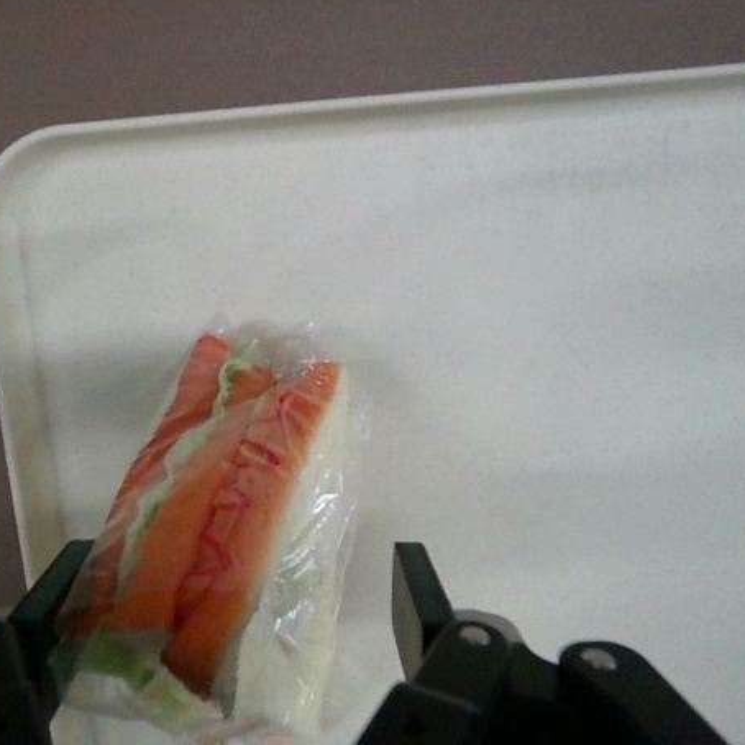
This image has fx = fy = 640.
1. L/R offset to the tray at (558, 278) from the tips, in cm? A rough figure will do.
10 right
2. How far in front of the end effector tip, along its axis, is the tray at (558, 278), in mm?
68
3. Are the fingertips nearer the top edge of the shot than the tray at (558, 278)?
no
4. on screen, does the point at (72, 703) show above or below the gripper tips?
below
